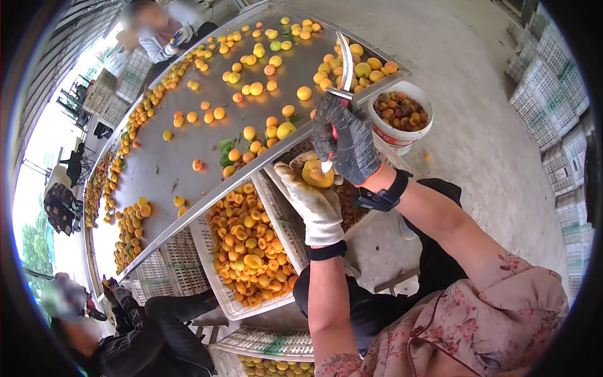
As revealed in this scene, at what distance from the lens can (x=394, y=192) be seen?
0.249m

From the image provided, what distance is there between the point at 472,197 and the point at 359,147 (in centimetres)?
86.5

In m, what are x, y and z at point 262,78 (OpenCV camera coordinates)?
(-0.169, -0.395, 0.671)

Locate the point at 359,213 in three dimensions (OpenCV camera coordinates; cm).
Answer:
(21.1, 13.4, 73.1)

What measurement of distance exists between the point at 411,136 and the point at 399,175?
0.462 meters

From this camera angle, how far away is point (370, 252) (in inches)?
28.77

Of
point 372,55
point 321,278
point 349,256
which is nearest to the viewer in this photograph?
point 321,278

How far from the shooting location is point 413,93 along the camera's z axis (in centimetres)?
65.4

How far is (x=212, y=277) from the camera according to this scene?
22.83 inches

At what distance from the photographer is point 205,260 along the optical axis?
23.72 inches

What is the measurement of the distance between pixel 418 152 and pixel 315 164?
720 millimetres

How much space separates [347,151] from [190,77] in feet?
3.288

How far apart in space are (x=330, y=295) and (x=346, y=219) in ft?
1.580

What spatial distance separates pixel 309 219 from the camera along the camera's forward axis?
0.934 feet

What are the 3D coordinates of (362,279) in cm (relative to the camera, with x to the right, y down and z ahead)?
(24.2, 42.4, 70.9)

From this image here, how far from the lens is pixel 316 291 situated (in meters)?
0.278

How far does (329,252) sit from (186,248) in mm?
871

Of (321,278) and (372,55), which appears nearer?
(321,278)

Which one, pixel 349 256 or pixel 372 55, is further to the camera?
pixel 349 256

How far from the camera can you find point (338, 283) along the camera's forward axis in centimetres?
29.1

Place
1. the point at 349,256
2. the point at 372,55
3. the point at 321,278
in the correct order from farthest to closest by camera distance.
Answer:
the point at 349,256 > the point at 372,55 > the point at 321,278

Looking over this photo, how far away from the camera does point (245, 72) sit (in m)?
0.676
